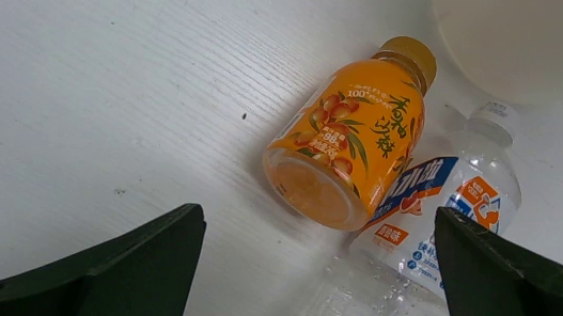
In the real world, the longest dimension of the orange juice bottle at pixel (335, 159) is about 12.3 centimetres.
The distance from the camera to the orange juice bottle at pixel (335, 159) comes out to 18.9 centimetres.
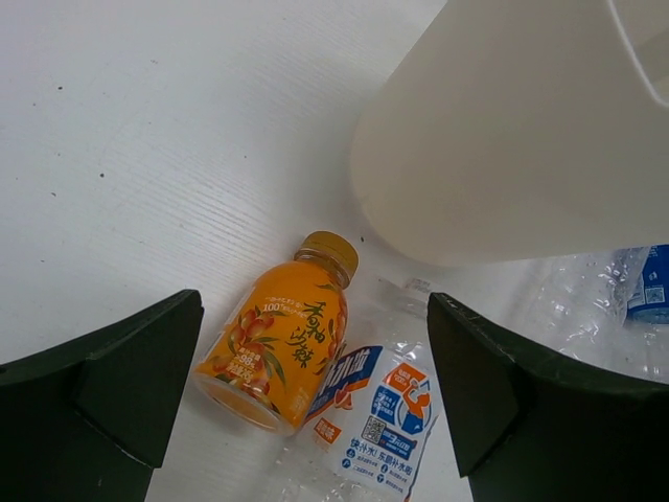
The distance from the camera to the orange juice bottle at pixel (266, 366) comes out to 19.8 centimetres.
